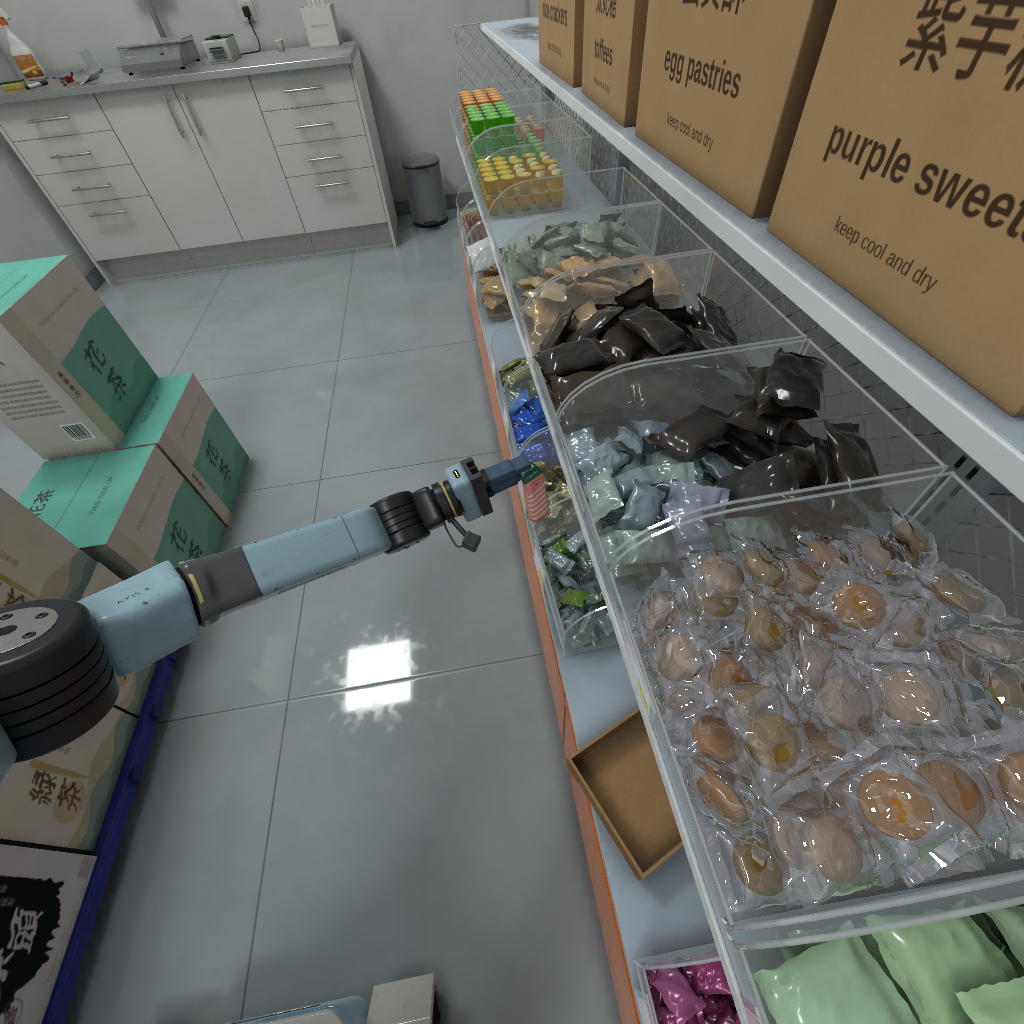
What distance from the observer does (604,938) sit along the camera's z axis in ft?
2.885

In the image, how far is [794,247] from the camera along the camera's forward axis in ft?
1.342

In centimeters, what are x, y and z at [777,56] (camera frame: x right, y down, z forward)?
(21.9, -37.5, 39.4)

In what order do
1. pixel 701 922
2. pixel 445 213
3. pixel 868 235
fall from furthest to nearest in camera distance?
pixel 445 213 > pixel 701 922 > pixel 868 235

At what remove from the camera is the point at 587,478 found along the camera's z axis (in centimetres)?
62.6

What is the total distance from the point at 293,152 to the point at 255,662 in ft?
9.161

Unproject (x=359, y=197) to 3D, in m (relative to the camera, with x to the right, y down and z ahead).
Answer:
(-0.908, -1.872, 2.845)

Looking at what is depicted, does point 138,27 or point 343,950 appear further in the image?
point 138,27

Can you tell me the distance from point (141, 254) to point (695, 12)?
11.712 feet

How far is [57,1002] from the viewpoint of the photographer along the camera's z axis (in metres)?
0.834

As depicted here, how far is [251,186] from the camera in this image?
272.5 centimetres

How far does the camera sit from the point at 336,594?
1421 millimetres

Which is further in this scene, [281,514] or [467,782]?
[281,514]

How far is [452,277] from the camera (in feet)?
9.008

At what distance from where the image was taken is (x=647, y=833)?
69.0 cm

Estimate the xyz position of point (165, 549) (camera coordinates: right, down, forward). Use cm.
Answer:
(-94.4, 10.2, 130.3)

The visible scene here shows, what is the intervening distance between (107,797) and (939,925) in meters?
1.386

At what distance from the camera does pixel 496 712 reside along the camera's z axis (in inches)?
46.11

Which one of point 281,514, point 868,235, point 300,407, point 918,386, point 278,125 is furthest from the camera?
point 278,125

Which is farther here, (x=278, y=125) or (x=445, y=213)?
(x=445, y=213)

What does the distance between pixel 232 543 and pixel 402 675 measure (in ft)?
2.577

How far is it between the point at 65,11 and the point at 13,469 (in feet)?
8.450

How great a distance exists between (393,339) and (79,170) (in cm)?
201.3
